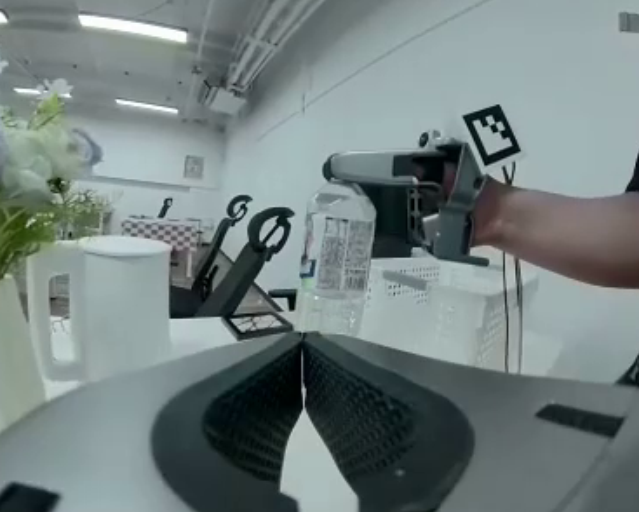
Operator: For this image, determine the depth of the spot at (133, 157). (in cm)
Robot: 459.6 cm
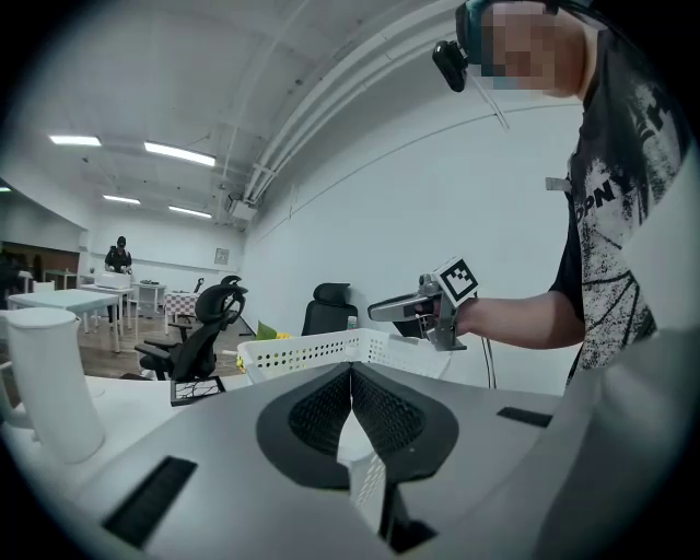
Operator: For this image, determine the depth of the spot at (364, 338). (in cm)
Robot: 47.4 cm
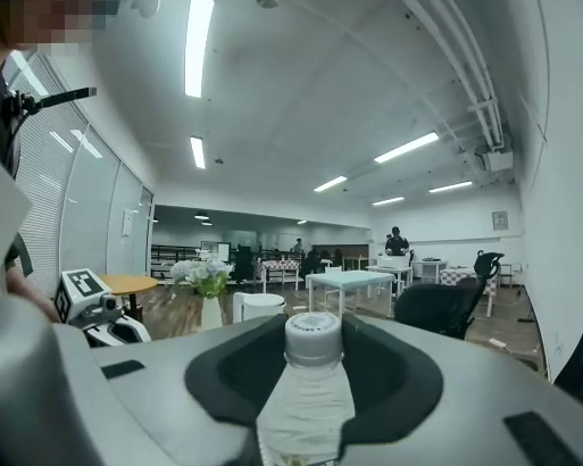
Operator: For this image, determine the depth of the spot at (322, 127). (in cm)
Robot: 334.9 cm
